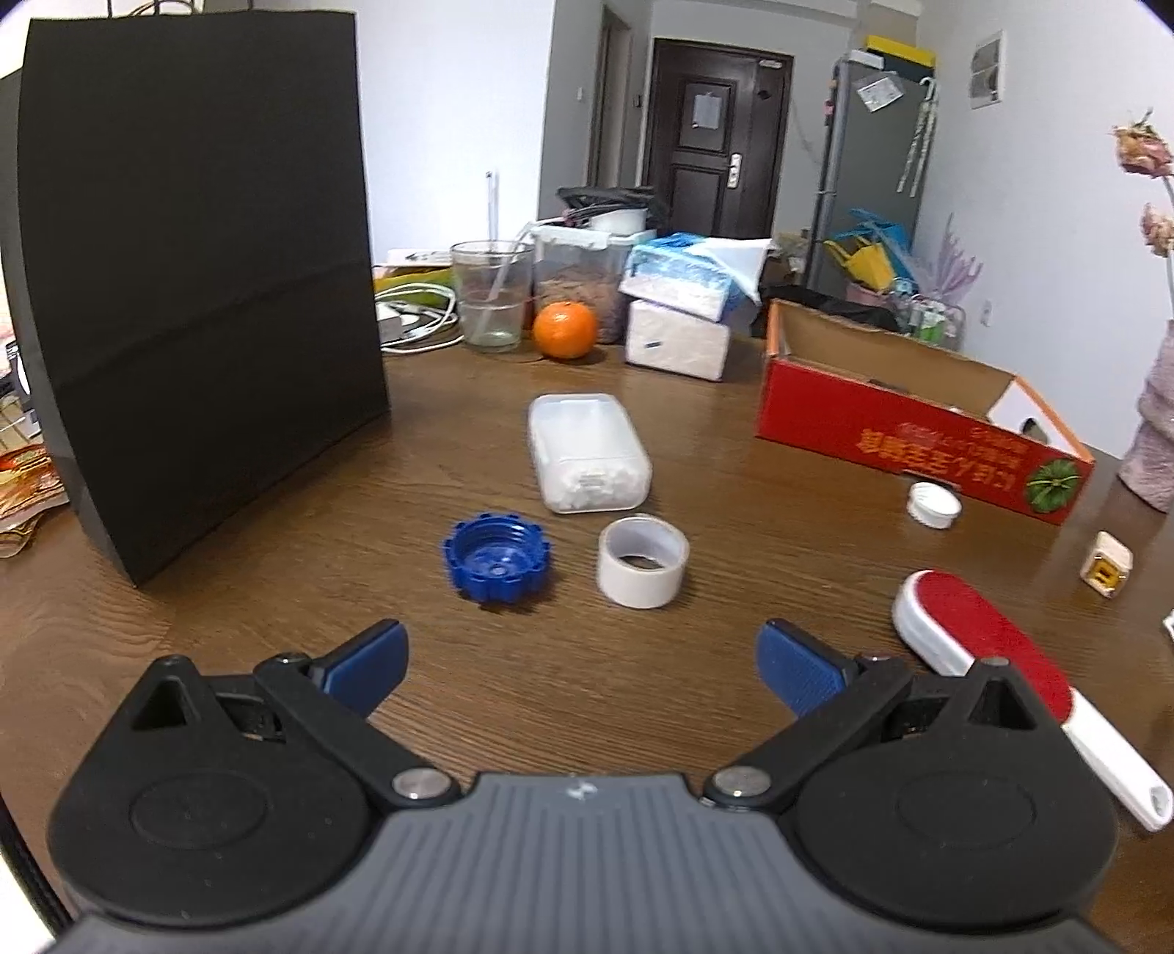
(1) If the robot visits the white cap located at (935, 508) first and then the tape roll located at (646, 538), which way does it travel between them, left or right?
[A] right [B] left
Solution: B
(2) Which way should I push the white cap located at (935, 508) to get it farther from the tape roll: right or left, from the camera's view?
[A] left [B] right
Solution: B
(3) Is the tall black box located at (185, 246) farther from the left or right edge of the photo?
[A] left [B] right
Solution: B
